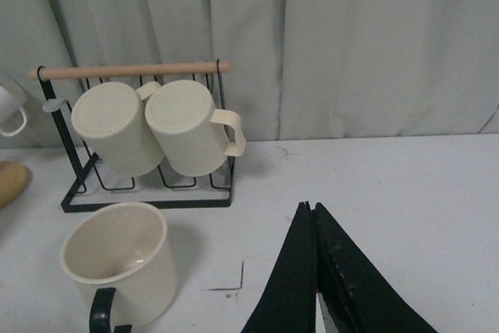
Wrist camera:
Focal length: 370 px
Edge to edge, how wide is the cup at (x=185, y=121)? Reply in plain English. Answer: The cup at (x=185, y=121) is approximately 0.078 meters in width.
